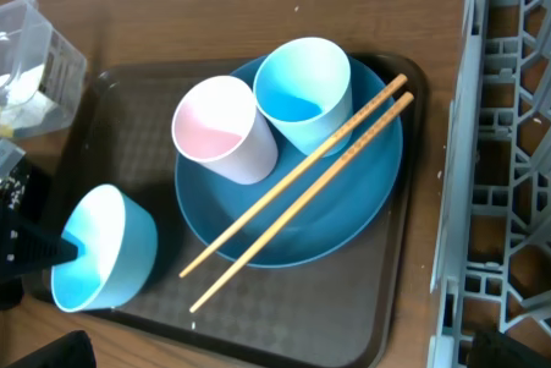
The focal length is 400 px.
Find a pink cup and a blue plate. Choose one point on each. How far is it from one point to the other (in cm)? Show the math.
Pink cup: pixel (222, 138), depth ~ 37.1 cm
Blue plate: pixel (215, 199), depth ~ 38.2 cm
Offset across the image ~ 5.7 cm
Depth offset = 38.2 - 37.1 = 1.1 cm
Total distance = sqrt(offset across the image**2 + depth offset**2) = sqrt(5.7**2 + 1.1**2) = 5.8 cm
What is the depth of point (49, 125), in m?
0.516
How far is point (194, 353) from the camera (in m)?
0.363
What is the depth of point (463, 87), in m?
0.242
